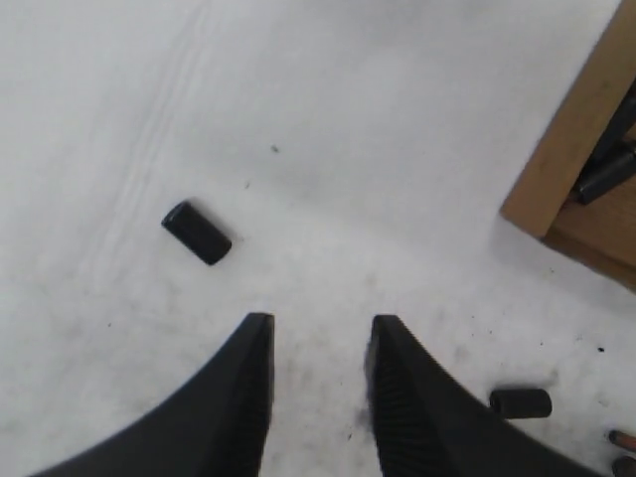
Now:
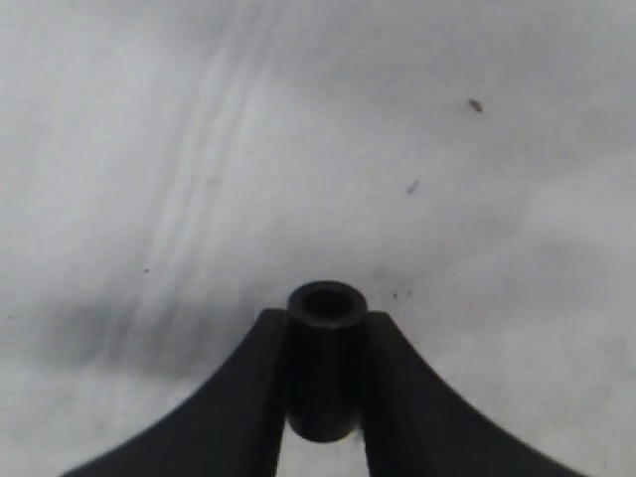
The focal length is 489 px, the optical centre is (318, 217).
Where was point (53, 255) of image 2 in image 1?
[68, 192]
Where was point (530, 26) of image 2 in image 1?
[361, 114]
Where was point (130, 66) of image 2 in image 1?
[127, 98]
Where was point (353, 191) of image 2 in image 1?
[246, 188]
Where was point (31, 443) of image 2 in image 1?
[36, 296]
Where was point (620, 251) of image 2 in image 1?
[413, 257]
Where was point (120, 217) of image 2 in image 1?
[108, 178]
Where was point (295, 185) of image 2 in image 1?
[212, 179]
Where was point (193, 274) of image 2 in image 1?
[145, 218]
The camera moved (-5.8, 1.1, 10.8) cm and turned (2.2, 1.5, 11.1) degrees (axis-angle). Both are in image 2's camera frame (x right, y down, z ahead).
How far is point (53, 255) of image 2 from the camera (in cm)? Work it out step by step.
In image 1: (68, 192)
Lens distortion: small
With the camera's turn undone = (68, 192) rotated by (-2.2, -1.5, -11.1) degrees = (53, 261)
Parallax in y = 261 - 255 = 6 px, too small to triangulate
Depth ≈ 14.2 cm
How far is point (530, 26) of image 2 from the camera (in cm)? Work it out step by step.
In image 1: (361, 114)
Lens distortion: small
With the camera's turn undone = (361, 114) rotated by (-2.2, -1.5, -11.1) degrees = (329, 128)
Parallax in x = 329 - 530 = -201 px
Pixels from centre = 329 - 318 = 11 px
Depth = (focal length · move right - pixels from centre · move ahead) / parallax = (489 · (-5.8) - 11 · 10.8) / (-201) = (-2836.2 - 118.8) / (-201) = -2955 / (-201) = 14.7 cm
